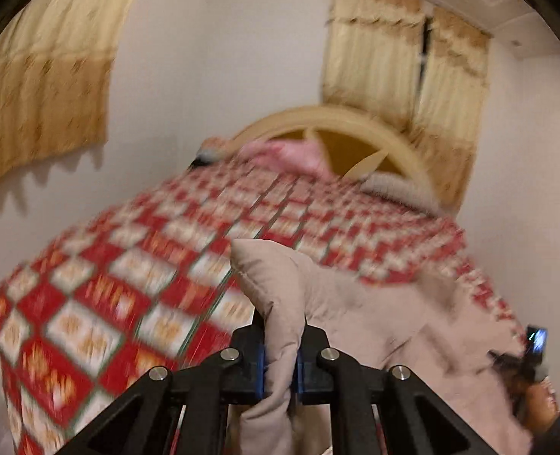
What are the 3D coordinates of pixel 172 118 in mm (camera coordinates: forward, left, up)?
(1697, 905, 949)

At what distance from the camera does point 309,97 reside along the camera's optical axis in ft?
5.489

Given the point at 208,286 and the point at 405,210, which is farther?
the point at 405,210

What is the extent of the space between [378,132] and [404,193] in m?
0.543

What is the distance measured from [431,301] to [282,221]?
520mm

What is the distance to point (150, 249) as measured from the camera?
0.469 m

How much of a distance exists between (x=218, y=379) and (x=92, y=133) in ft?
4.879

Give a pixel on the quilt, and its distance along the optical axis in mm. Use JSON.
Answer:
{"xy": [129, 274], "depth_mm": 377}

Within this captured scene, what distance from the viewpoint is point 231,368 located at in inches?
2.62

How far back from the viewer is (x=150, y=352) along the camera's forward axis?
0.251 m

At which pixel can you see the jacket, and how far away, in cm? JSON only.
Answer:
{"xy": [274, 301], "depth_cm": 9.4}

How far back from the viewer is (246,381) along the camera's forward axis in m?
0.063

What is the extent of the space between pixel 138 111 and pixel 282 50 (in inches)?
48.72

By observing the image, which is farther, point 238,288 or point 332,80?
point 332,80

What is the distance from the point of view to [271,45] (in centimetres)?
156.0

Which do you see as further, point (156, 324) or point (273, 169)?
point (273, 169)

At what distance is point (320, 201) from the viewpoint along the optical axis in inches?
44.42

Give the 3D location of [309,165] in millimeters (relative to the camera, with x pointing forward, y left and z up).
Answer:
(1394, -182, 379)

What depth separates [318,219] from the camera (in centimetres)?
87.4
